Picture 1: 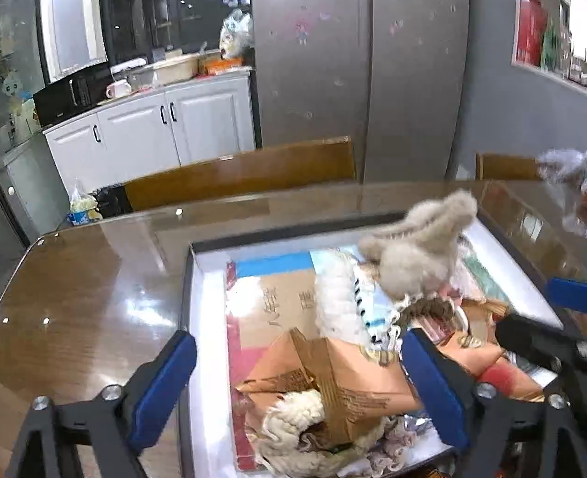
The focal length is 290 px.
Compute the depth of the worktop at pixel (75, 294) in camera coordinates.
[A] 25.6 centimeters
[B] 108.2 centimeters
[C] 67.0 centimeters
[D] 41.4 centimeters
[A] 25.6 centimeters
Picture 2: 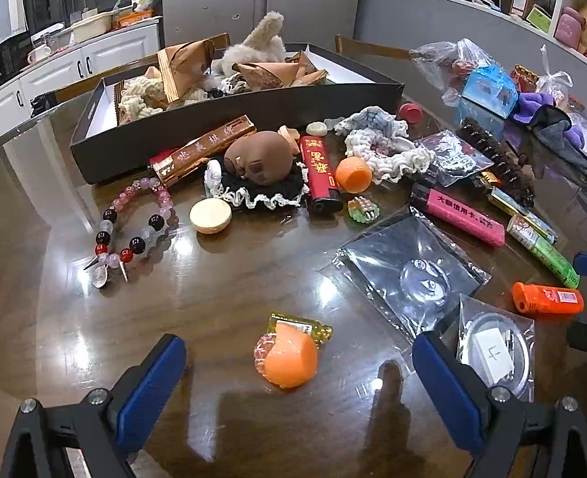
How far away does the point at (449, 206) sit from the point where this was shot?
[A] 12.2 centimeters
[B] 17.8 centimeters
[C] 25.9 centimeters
[B] 17.8 centimeters
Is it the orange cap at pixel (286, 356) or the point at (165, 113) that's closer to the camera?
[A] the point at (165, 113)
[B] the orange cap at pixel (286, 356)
[B] the orange cap at pixel (286, 356)
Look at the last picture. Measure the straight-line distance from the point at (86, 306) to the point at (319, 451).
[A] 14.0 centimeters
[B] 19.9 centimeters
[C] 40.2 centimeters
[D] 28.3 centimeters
[A] 14.0 centimeters
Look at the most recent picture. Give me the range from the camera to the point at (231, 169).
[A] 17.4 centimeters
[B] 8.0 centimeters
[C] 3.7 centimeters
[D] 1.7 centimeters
[A] 17.4 centimeters
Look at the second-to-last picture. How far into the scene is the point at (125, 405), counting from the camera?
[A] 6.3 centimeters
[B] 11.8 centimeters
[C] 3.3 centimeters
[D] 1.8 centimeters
[A] 6.3 centimeters
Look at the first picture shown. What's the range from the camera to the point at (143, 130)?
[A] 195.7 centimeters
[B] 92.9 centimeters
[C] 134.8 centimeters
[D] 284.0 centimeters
[C] 134.8 centimeters
